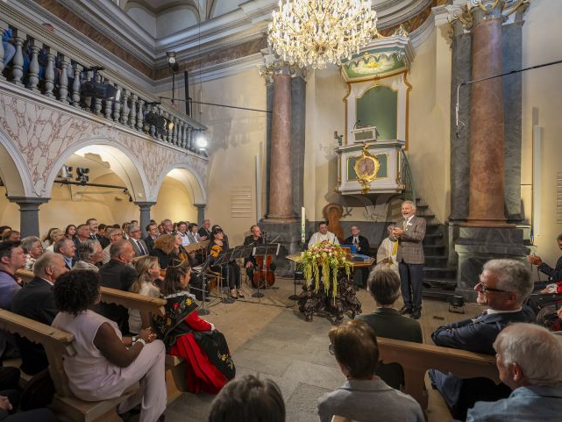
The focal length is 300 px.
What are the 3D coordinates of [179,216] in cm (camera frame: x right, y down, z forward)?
(-364, 19, 1048)

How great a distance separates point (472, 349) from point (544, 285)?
13.7ft

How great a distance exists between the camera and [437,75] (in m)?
6.76

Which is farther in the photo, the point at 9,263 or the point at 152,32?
the point at 152,32

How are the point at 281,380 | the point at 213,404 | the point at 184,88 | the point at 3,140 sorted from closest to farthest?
the point at 213,404
the point at 281,380
the point at 3,140
the point at 184,88

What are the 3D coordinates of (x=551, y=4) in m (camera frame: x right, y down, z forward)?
(5.10, -3.89, 5.90)

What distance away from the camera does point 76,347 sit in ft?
5.65

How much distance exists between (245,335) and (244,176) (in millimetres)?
5869

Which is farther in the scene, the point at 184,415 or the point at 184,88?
the point at 184,88

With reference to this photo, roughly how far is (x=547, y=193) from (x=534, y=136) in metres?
1.12

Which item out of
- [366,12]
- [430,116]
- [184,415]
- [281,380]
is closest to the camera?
[184,415]

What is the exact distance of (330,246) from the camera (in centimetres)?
438

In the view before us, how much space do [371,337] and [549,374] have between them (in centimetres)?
61

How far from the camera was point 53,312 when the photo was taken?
6.82 ft

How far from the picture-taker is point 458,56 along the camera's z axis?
6.13m

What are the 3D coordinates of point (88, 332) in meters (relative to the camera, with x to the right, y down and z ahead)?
(-1.14, 0.71, 1.72)

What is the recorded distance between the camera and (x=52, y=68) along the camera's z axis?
439 centimetres

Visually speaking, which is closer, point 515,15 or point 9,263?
point 9,263

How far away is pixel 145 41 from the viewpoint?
9.99 meters

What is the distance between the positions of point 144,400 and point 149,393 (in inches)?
2.0

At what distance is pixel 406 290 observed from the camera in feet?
14.9

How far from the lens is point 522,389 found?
3.76 ft

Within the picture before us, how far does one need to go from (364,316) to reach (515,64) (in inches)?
256
